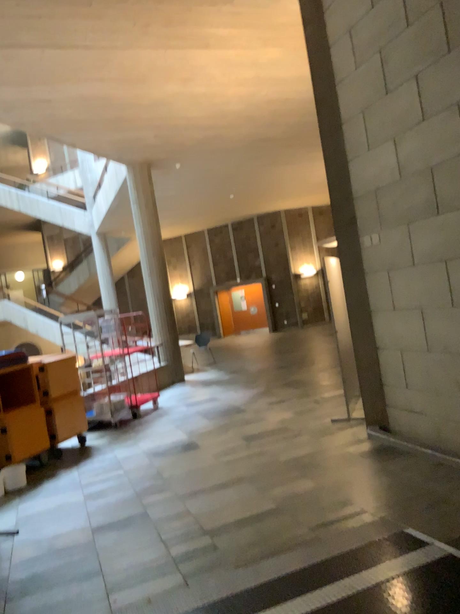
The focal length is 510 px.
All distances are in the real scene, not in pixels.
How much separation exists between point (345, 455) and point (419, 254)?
1.96 m

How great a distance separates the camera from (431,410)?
15.1 feet

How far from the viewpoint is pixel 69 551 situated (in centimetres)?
375

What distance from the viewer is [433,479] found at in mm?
3955

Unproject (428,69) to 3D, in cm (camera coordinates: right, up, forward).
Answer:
(158, 187, 410)

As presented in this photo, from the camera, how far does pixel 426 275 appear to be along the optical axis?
14.7 feet

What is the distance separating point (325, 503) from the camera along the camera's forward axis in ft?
12.6

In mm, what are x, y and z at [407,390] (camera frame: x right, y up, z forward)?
(1675, -813, 4887)

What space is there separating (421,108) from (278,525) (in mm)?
3457

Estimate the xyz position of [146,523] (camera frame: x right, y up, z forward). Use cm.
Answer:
(-67, -171, 404)

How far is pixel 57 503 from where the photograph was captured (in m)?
4.77

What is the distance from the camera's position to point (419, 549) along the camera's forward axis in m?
2.97

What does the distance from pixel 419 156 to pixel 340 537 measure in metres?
3.08

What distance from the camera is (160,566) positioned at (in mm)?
3330

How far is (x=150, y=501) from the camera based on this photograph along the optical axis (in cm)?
447
